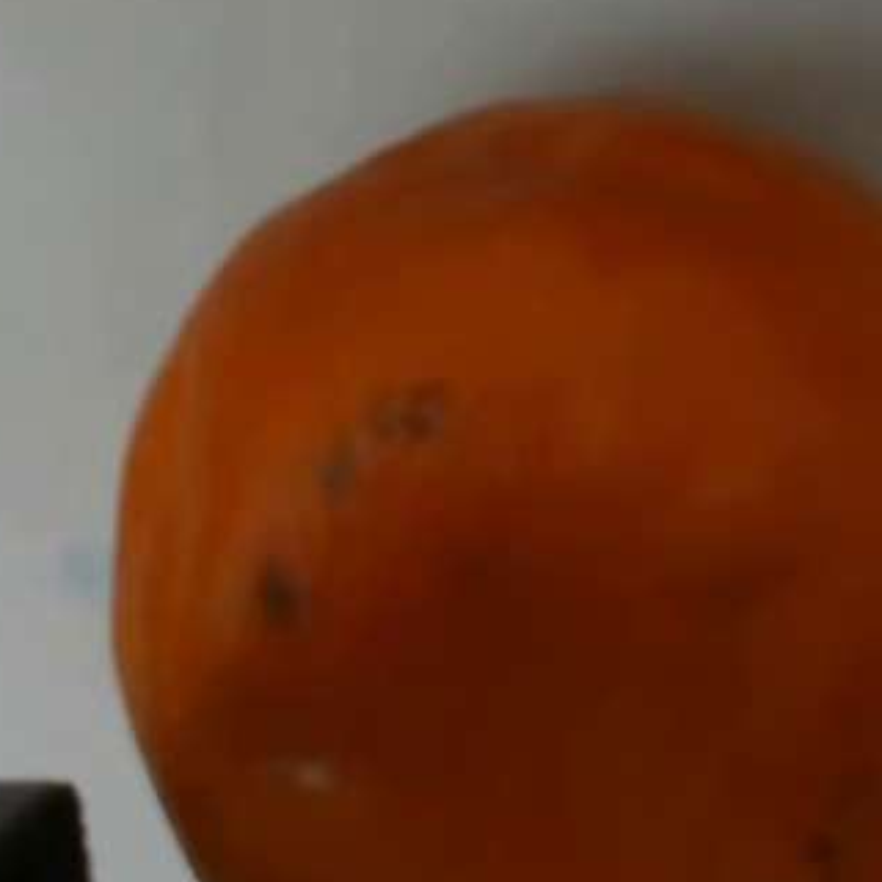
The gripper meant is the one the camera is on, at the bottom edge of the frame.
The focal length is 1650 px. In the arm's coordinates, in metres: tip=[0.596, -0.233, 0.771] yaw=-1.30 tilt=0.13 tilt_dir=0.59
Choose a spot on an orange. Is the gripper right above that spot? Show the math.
Orange: at (610, 591)
Going straight down, the gripper lands at: (679, 859)
Offset right in the picture ≈ -0.005 m
Offset up in the picture ≈ 0.022 m
Picture right, in the arm's axes = (cos(yaw), sin(yaw)) = (cos(-1.30), sin(-1.30)) = (0.267, -0.964)
Picture up, in the arm's axes = (-sin(yaw), cos(yaw)) = (0.964, 0.267)
Move = offset right × picture right + offset up × picture up = -0.005 × (0.267, -0.964) + 0.022 × (0.964, 0.267) = (0.020, 0.011) m
Target = tip + move = (0.596, -0.233) + (0.020, 0.011) = (0.616, -0.222) m
Length of the move = √(0.020² + 0.011²) = 0.023 m
Lined up (within 0.02 m)? 0.023 ≥ 0.02, so no
